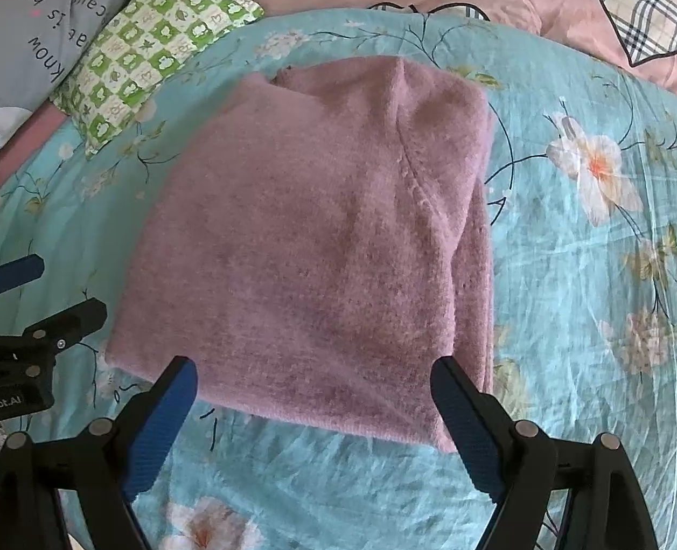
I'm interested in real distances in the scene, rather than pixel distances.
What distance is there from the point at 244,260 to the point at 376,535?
168 mm

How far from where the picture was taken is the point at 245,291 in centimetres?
16.7

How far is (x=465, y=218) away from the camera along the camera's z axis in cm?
17.2

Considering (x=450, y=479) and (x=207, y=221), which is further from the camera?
(x=207, y=221)

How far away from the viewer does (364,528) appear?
0.14 metres

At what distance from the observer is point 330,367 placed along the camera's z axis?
0.15m

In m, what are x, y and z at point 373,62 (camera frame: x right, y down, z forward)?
(0.032, -0.176, 0.234)

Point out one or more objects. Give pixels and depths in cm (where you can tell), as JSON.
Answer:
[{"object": "mauve knitted sweater", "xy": [316, 249], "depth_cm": 16.5}, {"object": "turquoise floral bedsheet", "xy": [612, 291]}, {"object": "green checked pillow", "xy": [154, 39], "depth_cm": 35.5}]

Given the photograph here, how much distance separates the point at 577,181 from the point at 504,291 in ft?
0.44

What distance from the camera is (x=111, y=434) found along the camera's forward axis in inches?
2.35

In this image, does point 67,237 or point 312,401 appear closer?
point 312,401

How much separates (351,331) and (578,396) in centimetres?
15.5

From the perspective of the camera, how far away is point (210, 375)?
0.16 m

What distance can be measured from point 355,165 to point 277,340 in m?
0.10

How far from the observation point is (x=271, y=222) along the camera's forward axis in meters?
0.17

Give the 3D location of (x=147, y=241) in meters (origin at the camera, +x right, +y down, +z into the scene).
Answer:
(-0.127, -0.022, 0.194)

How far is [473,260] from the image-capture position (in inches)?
6.62

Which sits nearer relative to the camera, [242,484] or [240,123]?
[242,484]
